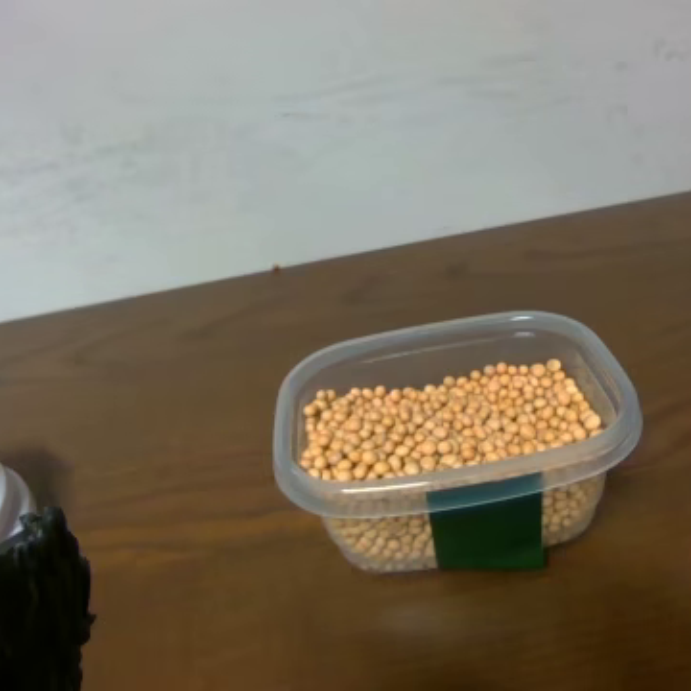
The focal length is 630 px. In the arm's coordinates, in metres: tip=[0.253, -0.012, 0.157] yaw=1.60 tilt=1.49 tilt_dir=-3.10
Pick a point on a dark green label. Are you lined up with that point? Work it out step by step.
Dark green label: pixel (486, 528)
Spot straight below the gripper: below the image
Error right in the image ≈ 0.026 m
Error up in the image ≈ 0.125 m
Image right, in the arm's axes = (cos(yaw), sin(yaw)) = (cos(1.60), sin(1.60)) = (-0.029, 1.000)
Image up, in the arm's axes = (-sin(yaw), cos(yaw)) = (-1.000, -0.029)
Move = error right × image right + error up × image up = 0.026 × (-0.029, 1.000) + 0.125 × (-1.000, -0.029) = (-0.126, 0.022) m
Target = tip + move = (0.253, -0.012) + (-0.126, 0.022) = (0.127, 0.010) m
Length of the move = √((-0.126)² + 0.022²) = 0.128 m
Lined up (within 0.02 m)? 0.128 ≥ 0.02, so no
